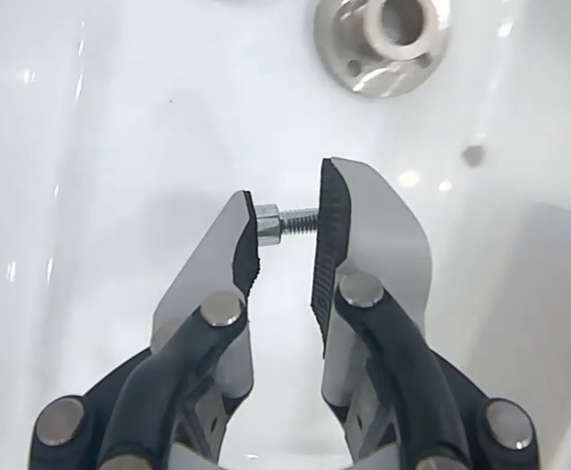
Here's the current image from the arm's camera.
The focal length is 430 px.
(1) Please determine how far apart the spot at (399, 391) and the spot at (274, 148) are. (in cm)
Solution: 13.6cm
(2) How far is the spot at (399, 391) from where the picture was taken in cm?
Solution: 7.0cm
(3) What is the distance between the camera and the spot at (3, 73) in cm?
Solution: 16.1cm
